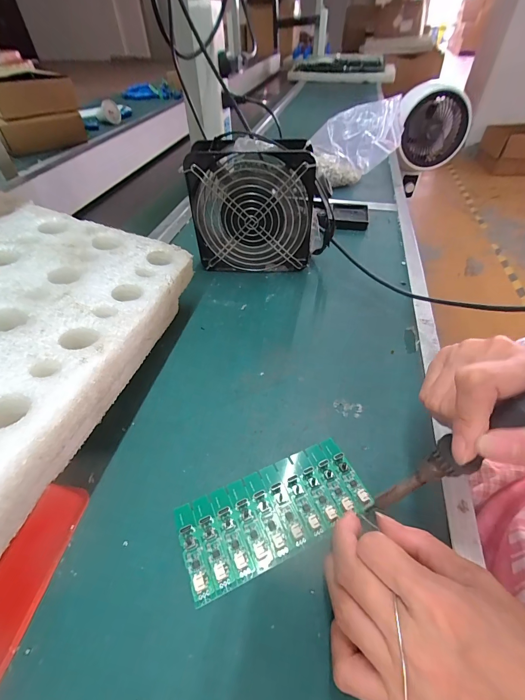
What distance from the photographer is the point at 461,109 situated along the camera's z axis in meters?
1.080

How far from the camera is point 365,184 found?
0.703 metres

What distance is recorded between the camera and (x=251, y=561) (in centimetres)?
21.1

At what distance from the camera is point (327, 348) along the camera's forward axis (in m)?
0.347

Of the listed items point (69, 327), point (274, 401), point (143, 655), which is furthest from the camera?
point (274, 401)

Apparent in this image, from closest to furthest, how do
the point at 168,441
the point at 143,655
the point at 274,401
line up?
the point at 143,655 < the point at 168,441 < the point at 274,401

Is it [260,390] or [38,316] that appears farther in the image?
[260,390]

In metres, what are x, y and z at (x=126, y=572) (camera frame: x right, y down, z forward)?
(-0.090, 0.147, 0.208)

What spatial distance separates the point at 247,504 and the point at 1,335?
214 millimetres

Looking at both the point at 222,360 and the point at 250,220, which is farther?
the point at 250,220

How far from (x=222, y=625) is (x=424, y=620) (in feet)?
0.381

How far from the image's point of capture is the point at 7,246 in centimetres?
30.0

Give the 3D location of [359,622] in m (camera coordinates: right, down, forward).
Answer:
(0.050, 0.140, 0.163)

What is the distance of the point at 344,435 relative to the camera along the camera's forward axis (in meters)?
0.272

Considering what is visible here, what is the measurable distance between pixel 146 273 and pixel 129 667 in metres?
0.290

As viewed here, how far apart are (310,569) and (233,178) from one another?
37.8 centimetres

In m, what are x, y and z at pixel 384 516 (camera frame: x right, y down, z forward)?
(0.078, 0.107, 0.203)

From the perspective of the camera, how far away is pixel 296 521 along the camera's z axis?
0.226 meters

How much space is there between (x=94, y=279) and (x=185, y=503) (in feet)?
0.692

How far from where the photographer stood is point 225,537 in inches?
8.68

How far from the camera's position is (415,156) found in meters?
1.162

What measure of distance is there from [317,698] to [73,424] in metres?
0.209
